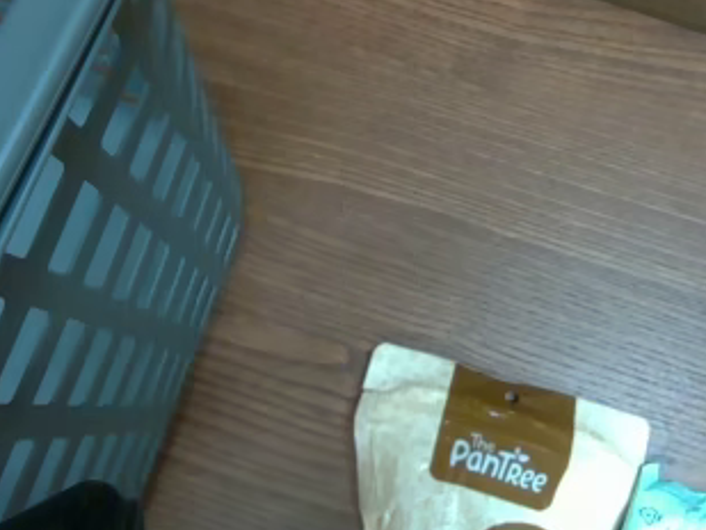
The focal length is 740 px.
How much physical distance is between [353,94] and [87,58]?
0.289m

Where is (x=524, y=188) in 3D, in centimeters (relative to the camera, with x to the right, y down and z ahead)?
(10.0, -4.5, 42.5)

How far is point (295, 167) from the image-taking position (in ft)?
1.459

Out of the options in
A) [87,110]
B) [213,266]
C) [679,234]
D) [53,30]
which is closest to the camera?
[53,30]

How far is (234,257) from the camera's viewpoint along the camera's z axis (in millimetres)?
434

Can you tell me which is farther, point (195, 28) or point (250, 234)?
point (195, 28)

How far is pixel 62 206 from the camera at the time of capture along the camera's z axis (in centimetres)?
21.8

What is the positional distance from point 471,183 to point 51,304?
25.7cm

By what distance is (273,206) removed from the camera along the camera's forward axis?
44.1cm

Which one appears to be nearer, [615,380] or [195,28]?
[615,380]

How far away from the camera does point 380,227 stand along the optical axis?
431 millimetres

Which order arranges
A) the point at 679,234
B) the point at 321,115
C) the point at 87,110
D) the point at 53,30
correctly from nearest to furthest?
the point at 53,30 → the point at 87,110 → the point at 679,234 → the point at 321,115

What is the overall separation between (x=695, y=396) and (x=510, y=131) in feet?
0.612

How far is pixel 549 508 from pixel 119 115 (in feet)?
0.875

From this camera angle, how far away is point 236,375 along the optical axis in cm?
42.2

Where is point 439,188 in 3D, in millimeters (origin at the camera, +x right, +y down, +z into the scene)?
(51, -45, 431)

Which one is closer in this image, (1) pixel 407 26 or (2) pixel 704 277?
(2) pixel 704 277

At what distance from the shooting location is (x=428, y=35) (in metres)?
0.454

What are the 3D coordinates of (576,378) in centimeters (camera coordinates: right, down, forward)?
(12.4, 6.3, 39.8)

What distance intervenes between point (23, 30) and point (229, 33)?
0.312 metres

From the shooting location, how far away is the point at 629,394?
15.43 inches

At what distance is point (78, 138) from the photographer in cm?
21.4

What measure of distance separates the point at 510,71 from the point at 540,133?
43 mm
